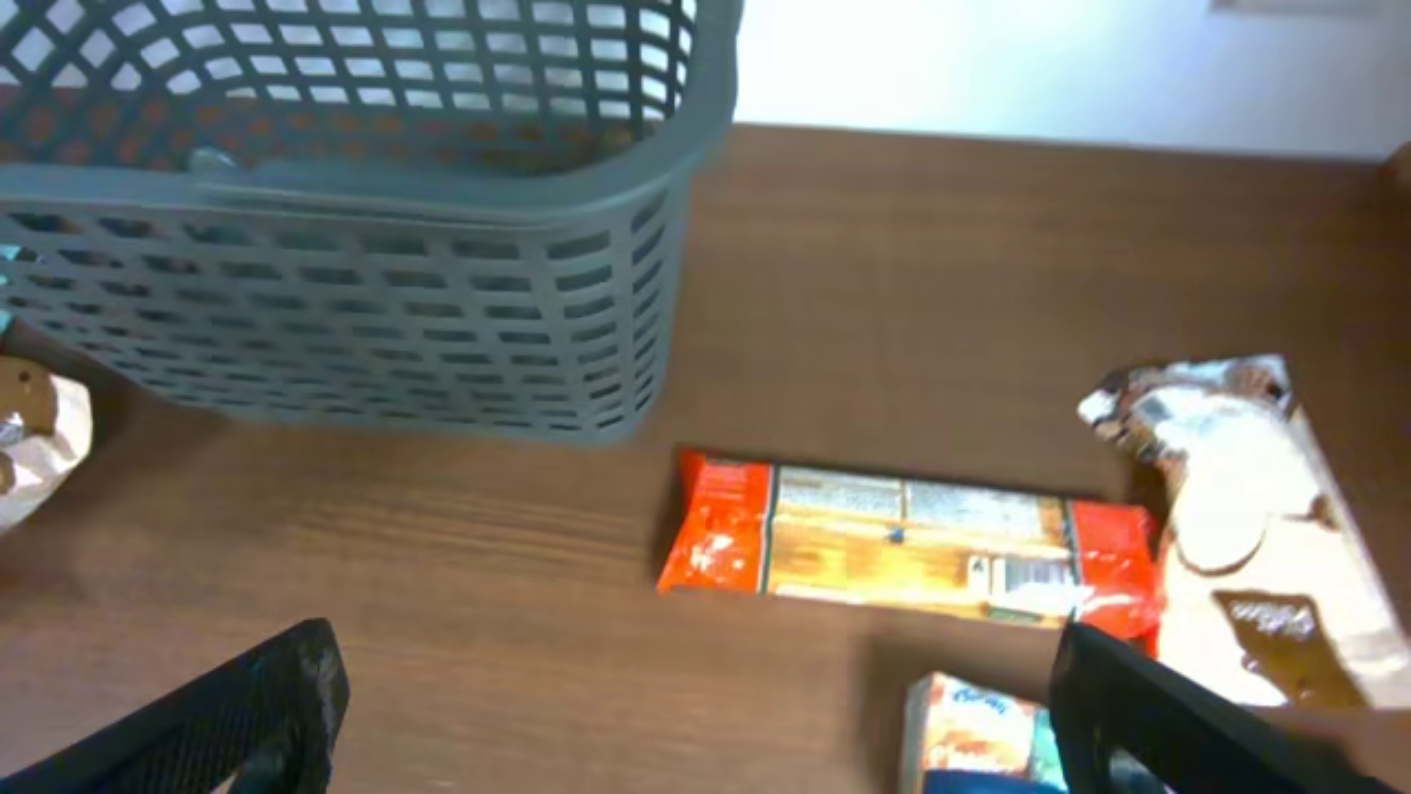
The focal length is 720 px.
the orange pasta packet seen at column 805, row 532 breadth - 7.7 centimeters.
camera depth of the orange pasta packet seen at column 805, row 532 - 43.2 centimeters.
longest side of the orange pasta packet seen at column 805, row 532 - 28.0 centimeters.
